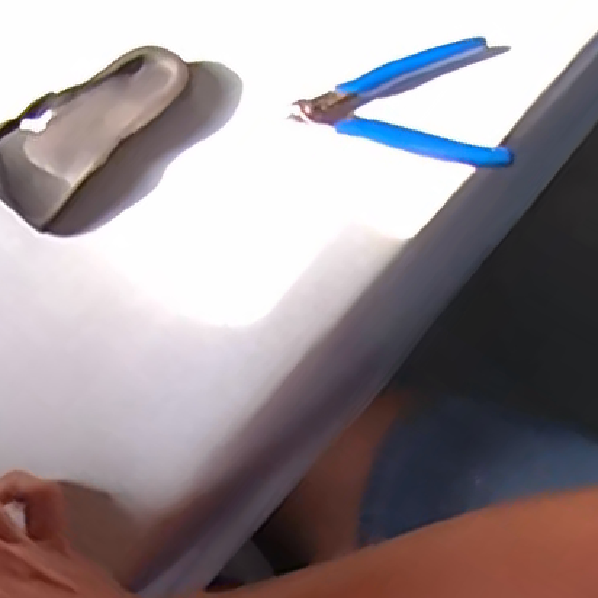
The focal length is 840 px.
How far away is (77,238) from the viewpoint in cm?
41.6

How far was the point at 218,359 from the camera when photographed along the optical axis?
0.39 metres

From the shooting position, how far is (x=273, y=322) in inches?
15.81

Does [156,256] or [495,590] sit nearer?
[495,590]

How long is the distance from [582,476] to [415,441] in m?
0.10

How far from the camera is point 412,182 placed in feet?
1.43

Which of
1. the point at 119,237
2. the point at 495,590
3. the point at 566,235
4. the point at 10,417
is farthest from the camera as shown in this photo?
the point at 566,235

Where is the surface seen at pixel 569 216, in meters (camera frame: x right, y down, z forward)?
(0.430, -0.130, 1.346)

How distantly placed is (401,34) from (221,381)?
35.0 centimetres

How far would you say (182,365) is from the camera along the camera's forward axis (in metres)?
0.39

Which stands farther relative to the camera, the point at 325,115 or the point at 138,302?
the point at 325,115

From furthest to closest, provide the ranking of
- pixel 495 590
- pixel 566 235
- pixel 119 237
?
1. pixel 566 235
2. pixel 119 237
3. pixel 495 590

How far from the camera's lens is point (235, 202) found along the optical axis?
429mm

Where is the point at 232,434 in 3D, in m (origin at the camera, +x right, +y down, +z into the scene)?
(-0.030, 0.061, 0.376)

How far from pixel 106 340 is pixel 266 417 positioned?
0.08m

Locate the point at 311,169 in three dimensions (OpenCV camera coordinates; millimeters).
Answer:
(6, -67, 439)

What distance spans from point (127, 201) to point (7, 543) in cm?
18.5

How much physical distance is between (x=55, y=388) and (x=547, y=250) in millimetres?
1166

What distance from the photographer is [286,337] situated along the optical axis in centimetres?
39.9

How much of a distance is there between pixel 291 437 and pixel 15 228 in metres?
0.17

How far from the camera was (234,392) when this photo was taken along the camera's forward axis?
383 millimetres

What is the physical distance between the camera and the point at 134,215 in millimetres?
424

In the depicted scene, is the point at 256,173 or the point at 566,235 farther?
the point at 566,235
